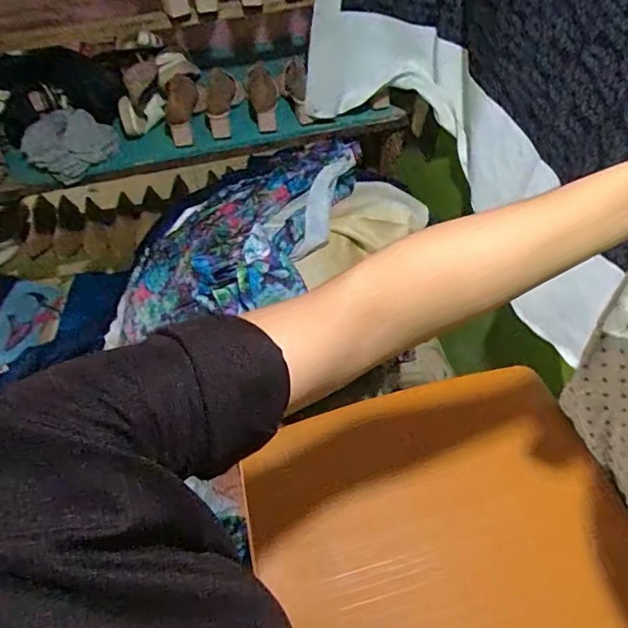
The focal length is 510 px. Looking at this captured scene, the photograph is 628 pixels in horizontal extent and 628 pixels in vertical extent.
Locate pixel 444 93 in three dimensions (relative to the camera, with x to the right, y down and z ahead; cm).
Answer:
(30.1, -50.8, 116.8)

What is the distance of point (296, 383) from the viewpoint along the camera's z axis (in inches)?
12.22

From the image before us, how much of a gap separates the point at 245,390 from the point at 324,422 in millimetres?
463

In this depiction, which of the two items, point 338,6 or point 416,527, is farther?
point 338,6

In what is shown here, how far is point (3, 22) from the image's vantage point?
1.061 m

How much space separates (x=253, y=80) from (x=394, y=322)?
1162 millimetres

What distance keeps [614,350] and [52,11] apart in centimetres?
120.5

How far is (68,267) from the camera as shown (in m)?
1.679

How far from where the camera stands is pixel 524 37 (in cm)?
88.0

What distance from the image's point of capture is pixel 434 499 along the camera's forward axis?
65.5 centimetres

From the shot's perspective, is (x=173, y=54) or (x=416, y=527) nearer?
(x=416, y=527)

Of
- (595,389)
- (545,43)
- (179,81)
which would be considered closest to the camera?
(595,389)

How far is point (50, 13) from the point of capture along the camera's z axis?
1052 mm

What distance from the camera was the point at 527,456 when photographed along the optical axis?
2.234ft

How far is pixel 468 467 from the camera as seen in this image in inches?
26.33

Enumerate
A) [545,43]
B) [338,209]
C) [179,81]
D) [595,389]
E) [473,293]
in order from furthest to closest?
[179,81] → [338,209] → [545,43] → [595,389] → [473,293]

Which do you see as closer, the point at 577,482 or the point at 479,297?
the point at 479,297

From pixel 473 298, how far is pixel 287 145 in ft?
3.384

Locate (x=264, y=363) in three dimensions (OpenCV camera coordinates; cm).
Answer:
(-2.8, 2.8, 29.0)

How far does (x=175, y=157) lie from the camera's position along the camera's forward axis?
1.196 metres

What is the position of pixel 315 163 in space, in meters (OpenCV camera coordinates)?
(0.004, -0.333, 1.121)

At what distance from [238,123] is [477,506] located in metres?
1.014

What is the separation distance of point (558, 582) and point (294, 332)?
527 mm
